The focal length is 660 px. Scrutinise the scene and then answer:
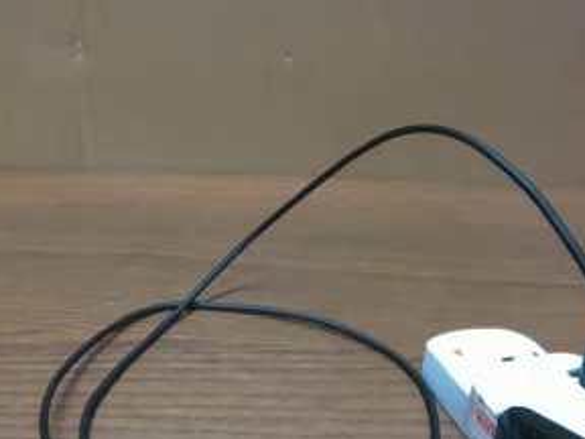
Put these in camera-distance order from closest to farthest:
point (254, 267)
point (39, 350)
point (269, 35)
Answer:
point (39, 350)
point (254, 267)
point (269, 35)

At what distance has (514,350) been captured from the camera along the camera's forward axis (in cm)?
38.3

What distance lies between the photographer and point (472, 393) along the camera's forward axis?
13.74 inches

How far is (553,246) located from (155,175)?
34.1 centimetres

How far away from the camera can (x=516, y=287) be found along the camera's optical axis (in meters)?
0.49

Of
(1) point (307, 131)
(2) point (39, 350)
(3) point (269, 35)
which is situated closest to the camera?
(2) point (39, 350)

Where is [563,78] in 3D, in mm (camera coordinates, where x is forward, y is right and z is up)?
(606, 226, 121)

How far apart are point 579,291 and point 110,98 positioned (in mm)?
411

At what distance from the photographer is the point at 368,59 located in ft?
1.95

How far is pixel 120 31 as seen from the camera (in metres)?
0.57

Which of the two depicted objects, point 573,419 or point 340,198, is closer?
point 573,419

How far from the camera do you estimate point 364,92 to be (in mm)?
605

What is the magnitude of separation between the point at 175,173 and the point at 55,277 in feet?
0.66

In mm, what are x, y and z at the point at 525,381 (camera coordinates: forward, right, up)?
(331, 105, -74)

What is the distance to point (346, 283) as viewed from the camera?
47.9 centimetres

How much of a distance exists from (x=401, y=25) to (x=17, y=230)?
36.7cm

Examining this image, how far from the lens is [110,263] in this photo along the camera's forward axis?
0.48 meters

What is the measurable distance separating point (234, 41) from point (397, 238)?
0.22 m

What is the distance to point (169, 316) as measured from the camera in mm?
426

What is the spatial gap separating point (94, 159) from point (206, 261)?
0.673 feet

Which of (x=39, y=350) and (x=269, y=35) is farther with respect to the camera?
(x=269, y=35)

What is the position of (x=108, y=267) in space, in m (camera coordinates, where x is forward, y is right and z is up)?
(0.472, -0.135, -0.035)

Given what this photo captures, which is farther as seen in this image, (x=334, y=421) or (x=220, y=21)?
(x=220, y=21)
